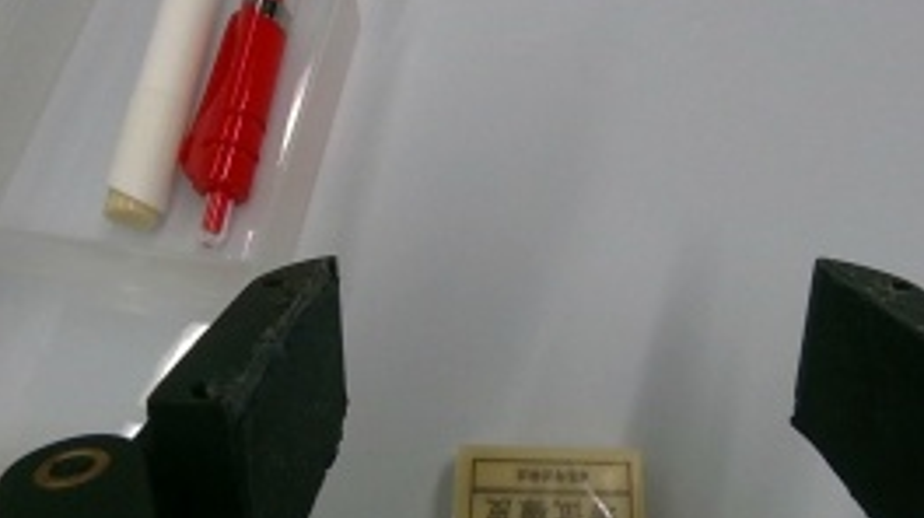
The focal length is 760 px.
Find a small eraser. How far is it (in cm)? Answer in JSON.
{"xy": [551, 502], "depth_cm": 12.7}
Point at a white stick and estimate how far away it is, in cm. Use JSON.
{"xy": [145, 162], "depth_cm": 15.9}
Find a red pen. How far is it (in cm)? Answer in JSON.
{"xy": [222, 145], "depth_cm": 16.2}
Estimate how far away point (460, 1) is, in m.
0.189
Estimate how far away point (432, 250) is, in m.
0.162
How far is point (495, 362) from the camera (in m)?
0.152
